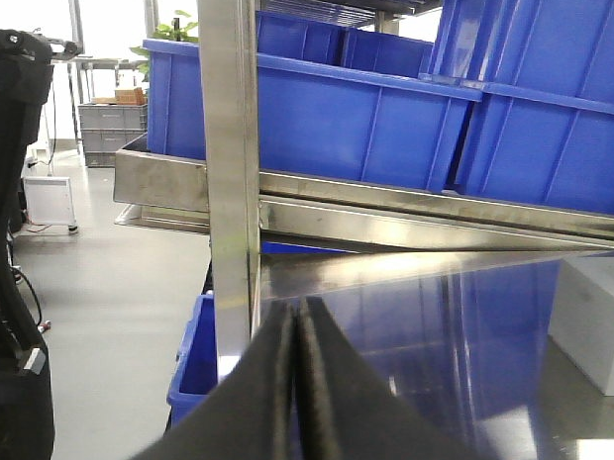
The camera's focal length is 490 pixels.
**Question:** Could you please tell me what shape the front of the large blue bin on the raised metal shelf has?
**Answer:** The front of the large blue bin is roughly rectangular.

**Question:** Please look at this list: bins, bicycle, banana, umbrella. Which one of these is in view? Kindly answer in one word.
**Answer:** Bins

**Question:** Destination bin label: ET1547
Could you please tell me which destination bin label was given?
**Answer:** Bin label ET1547

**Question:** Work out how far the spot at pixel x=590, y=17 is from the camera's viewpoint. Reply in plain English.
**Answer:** From the viewpoint of this photo, the spot at pixel x=590, y=17 is 66.3 centimeters away.

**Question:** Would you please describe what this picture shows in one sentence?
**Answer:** The picture shows a shiny metal work surface with a raised metal shelf holding large blue bins, a metal post in front, and a grey floor to the left.

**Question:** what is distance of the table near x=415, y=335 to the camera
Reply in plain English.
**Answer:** In camera coordinates, the table near x=415, y=335 has a depth of 45.3 centimeters.

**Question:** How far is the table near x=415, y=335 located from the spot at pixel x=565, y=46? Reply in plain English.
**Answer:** The distance from the table near x=415, y=335 to the spot at pixel x=565, y=46 is 48.8 centimeters.

